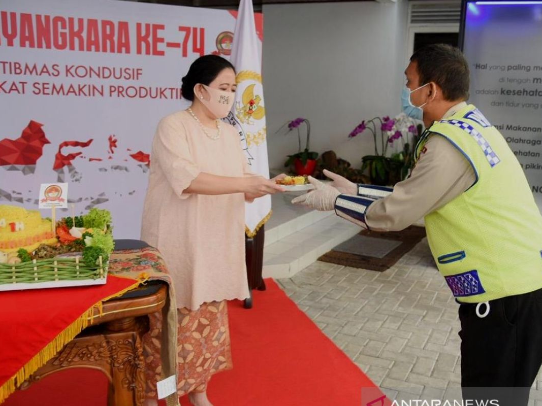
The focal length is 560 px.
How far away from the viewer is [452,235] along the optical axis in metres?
1.83

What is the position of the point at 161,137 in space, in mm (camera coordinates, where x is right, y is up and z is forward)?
(-444, 265, 2260)

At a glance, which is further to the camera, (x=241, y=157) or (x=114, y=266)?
(x=241, y=157)

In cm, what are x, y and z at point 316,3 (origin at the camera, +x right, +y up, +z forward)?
(67, 295, 821)

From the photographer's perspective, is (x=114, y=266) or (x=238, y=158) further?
(x=238, y=158)

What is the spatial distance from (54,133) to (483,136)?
285 cm

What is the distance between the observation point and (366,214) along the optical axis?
79.6 inches

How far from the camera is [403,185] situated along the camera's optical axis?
1.88 metres

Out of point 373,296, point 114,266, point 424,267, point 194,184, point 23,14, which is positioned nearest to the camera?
point 114,266

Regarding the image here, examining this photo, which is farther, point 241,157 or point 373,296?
point 373,296

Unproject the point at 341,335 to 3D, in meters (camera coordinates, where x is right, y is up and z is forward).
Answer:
(0.46, -0.86, 3.63)

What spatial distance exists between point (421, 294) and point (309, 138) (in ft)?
14.7

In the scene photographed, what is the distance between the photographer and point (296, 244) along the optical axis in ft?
18.2

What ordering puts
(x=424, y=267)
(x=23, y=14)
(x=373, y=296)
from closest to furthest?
(x=23, y=14) < (x=373, y=296) < (x=424, y=267)

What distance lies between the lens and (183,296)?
2.35 metres

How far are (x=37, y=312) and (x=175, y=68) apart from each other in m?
2.70

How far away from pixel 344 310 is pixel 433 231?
2.29 meters

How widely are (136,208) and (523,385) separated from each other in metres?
2.83

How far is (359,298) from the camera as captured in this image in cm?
436

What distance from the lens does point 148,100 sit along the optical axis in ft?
12.7

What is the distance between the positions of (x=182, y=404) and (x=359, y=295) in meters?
2.15

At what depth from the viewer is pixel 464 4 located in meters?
4.76

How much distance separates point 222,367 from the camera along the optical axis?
100 inches
